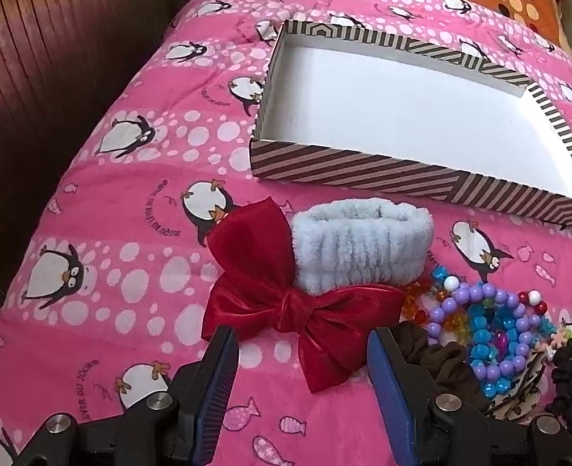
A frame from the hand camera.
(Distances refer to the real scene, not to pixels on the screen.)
Between the point at 255,440 and the point at 437,184, the distance is 20.2 centimetres.
The 3D distance between the point at 123,127 and the point at 310,203 comes to 17.8 centimetres.
As the crow flies, the point at 249,39 to the point at 206,257 is 29.4 centimetres.
Of the two, the point at 310,203 and the point at 255,440, the one nearest the camera is the point at 255,440.
Along the camera's viewing axis, the point at 123,127 is 27.4 centimetres out.
From the look of it, the point at 249,39 is 37.2 centimetres from the camera.
The photo places the point at 148,193 at a depth of 23.8 centimetres.
